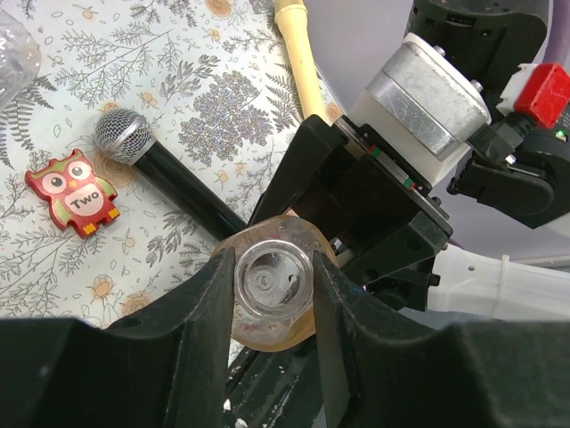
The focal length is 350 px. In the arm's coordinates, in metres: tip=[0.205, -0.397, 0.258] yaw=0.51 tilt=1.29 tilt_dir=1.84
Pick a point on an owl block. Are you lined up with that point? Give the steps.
Owl block: at (80, 196)
Going straight down, the gripper lands at: (274, 259)
Gap right in the picture ~ -0.048 m
Gap up in the picture ~ 0.083 m
Picture right, in the arm's axes = (cos(yaw), sin(yaw)) = (cos(0.51), sin(0.51)) = (0.873, 0.488)
Picture up, in the arm's axes = (-sin(yaw), cos(yaw)) = (-0.488, 0.873)
Move = gap right * picture right + gap up * picture up = -0.048 * (0.873, 0.488) + 0.083 * (-0.488, 0.873) = (-0.082, 0.049) m
Target = tip + move = (0.205, -0.397) + (-0.082, 0.049) = (0.123, -0.348) m
Length of the move = sqrt((-0.082)**2 + 0.049**2) = 0.096 m
Lined up (within 0.02 m)? 0.096 >= 0.02, so no
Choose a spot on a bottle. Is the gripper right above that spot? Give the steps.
Bottle: at (273, 320)
Going straight down, the gripper lands at: (274, 259)
Gap right in the picture ~ 0.005 m
Gap up in the picture ~ -0.024 m
Picture right, in the arm's axes = (cos(yaw), sin(yaw)) = (cos(0.51), sin(0.51)) = (0.873, 0.488)
Picture up, in the arm's axes = (-sin(yaw), cos(yaw)) = (-0.488, 0.873)
Move = gap right * picture right + gap up * picture up = 0.005 * (0.873, 0.488) + (-0.024) * (-0.488, 0.873) = (0.016, -0.019) m
Target = tip + move = (0.205, -0.397) + (0.016, -0.019) = (0.221, -0.416) m
Length of the move = sqrt(0.016**2 + (-0.019)**2) = 0.025 m
Lined up (within 0.02 m)? 0.025 >= 0.02, so no
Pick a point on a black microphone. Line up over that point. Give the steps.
Black microphone: at (123, 134)
Going straight down, the gripper lands at: (274, 259)
Gap right in the picture ~ -0.029 m
Gap up in the picture ~ 0.137 m
Picture right, in the arm's axes = (cos(yaw), sin(yaw)) = (cos(0.51), sin(0.51)) = (0.873, 0.488)
Picture up, in the arm's axes = (-sin(yaw), cos(yaw)) = (-0.488, 0.873)
Move = gap right * picture right + gap up * picture up = -0.029 * (0.873, 0.488) + 0.137 * (-0.488, 0.873) = (-0.092, 0.105) m
Target = tip + move = (0.205, -0.397) + (-0.092, 0.105) = (0.113, -0.292) m
Length of the move = sqrt((-0.092)**2 + 0.105**2) = 0.140 m
Lined up to begin with (within 0.02 m)? 0.140 >= 0.02, so no
